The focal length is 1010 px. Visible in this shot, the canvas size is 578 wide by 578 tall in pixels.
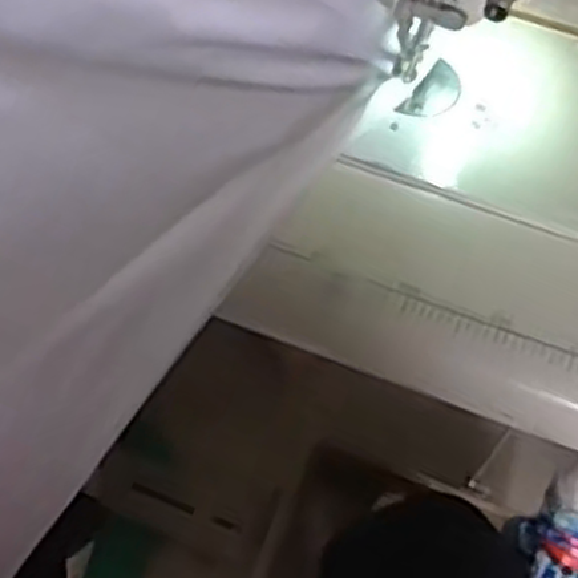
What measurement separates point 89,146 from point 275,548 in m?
0.718

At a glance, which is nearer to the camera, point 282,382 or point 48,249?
point 48,249

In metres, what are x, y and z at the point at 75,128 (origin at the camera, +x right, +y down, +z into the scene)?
(-0.125, -0.094, 0.578)

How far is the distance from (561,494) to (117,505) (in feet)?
2.182

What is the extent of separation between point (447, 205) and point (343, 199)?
59 millimetres

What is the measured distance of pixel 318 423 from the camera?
1.233 metres

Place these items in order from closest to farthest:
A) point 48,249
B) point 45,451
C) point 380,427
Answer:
point 45,451, point 48,249, point 380,427

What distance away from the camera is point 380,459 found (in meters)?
1.222

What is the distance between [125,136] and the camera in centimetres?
58.6

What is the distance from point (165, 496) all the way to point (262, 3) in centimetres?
74.5

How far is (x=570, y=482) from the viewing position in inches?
28.64

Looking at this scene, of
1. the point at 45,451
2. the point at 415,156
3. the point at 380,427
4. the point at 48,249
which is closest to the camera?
the point at 45,451

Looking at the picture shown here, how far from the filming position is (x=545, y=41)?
0.695 metres

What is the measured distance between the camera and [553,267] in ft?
1.880

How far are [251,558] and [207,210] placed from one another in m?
0.771

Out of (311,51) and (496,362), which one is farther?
(311,51)

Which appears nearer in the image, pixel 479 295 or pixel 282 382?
pixel 479 295

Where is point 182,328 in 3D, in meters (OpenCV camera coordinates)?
(-0.053, 0.020, 0.501)

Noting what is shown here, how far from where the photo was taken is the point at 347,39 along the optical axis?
2.186ft

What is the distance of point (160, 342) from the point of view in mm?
495

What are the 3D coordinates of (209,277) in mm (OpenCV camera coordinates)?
(-41, -6, 518)

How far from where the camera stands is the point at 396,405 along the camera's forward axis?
1.224 meters

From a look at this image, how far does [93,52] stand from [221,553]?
0.765 m
